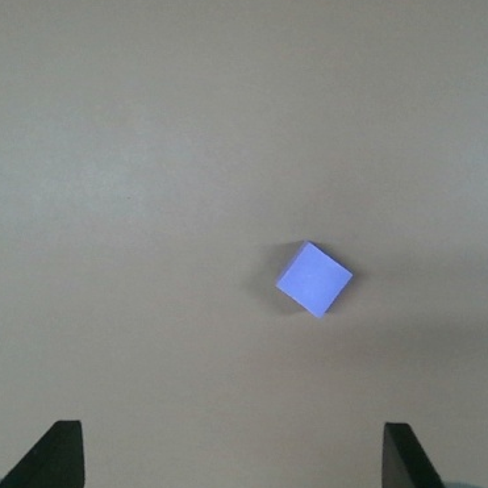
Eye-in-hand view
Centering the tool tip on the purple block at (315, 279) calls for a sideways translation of 6.4 cm to the right.
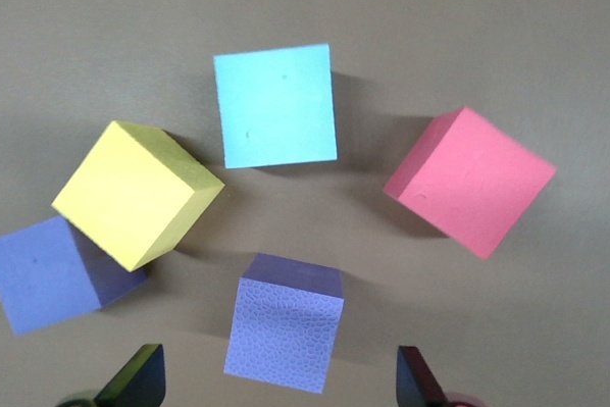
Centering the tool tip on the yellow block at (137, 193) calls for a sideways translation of 8.3 cm to the left.
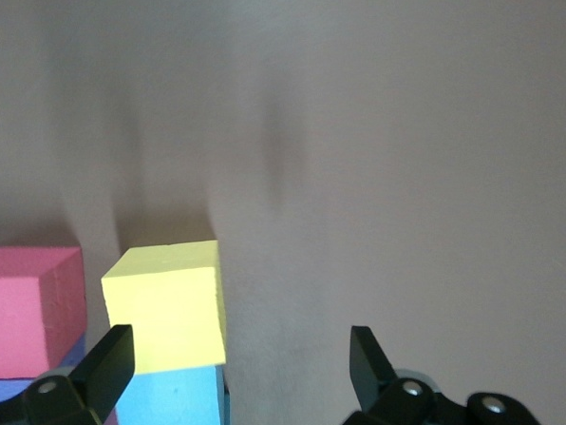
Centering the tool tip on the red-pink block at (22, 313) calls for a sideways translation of 12.2 cm to the left.
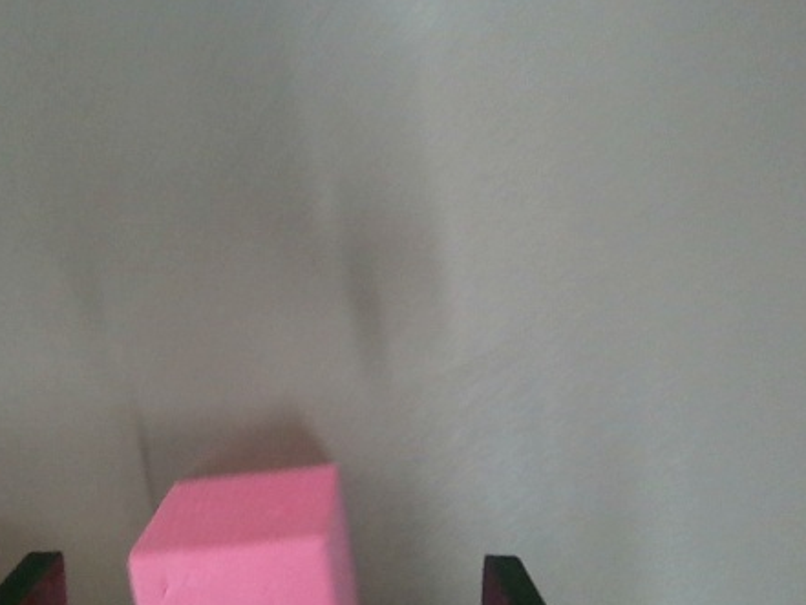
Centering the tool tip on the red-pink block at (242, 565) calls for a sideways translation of 1.1 cm to the left.
